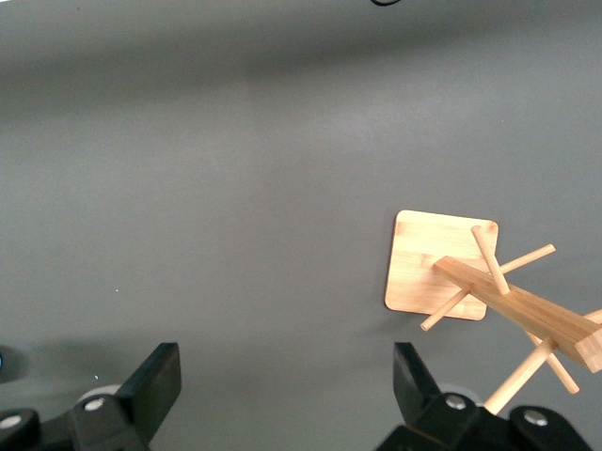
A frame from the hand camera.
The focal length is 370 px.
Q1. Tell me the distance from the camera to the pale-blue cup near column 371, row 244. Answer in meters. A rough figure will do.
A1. Not in frame

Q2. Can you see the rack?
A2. Yes

